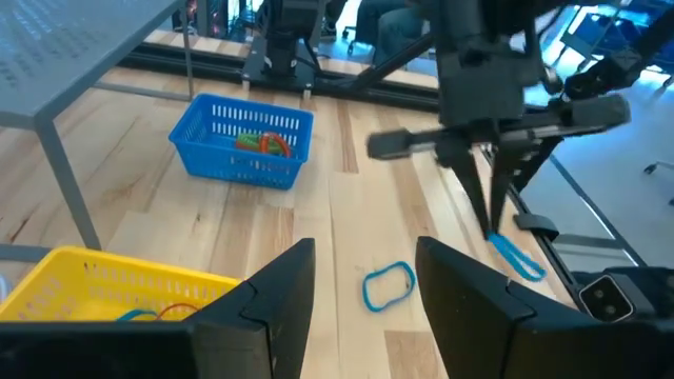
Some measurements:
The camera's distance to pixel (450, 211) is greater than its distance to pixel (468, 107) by 24.0 cm.
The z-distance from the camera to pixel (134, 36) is 31.8 cm.
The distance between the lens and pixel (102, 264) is 25.4 cm.
